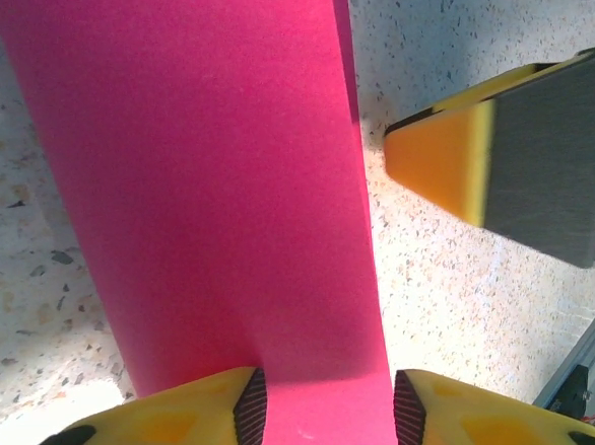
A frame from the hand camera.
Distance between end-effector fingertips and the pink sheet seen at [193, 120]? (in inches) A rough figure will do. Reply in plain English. From the end effector fingertips to the pink sheet it is 3 in.
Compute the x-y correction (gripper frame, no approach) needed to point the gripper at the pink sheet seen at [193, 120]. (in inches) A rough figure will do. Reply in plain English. To line the gripper up with the pink sheet seen at [193, 120] in its own frame, it should move 1 in left and 2 in up.
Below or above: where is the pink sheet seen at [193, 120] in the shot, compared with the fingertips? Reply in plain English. The pink sheet seen at [193, 120] appears above the fingertips in the shot.
